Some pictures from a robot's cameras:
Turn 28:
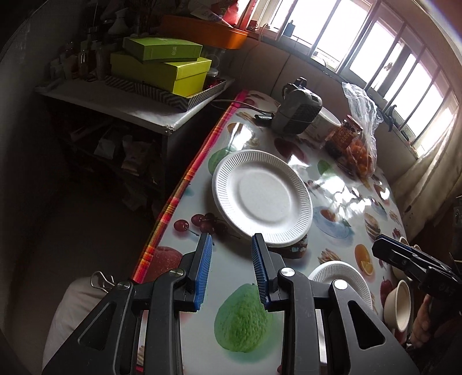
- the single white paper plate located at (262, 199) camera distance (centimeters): 27
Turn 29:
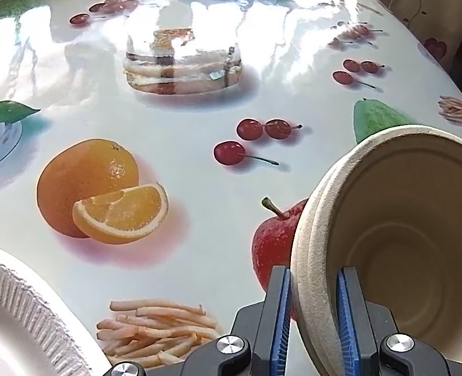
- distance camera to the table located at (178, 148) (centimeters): 21
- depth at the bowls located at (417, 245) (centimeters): 16
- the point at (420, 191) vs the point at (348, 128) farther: point at (348, 128)
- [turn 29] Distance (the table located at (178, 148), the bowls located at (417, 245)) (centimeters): 15
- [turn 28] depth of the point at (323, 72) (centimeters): 51
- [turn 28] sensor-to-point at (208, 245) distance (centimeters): 11
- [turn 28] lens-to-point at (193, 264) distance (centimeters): 9
